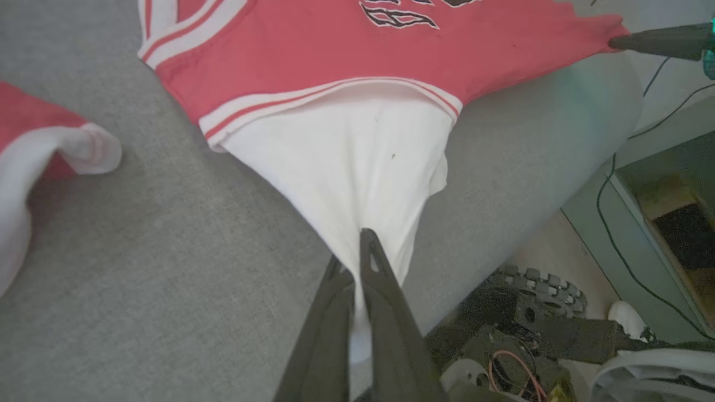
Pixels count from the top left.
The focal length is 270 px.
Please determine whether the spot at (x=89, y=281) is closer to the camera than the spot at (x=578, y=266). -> yes
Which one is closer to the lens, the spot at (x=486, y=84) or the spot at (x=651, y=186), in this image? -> the spot at (x=486, y=84)
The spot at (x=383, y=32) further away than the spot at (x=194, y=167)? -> yes
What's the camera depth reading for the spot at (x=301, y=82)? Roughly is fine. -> 166 millimeters
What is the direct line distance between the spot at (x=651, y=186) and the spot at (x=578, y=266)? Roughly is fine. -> 265 millimeters
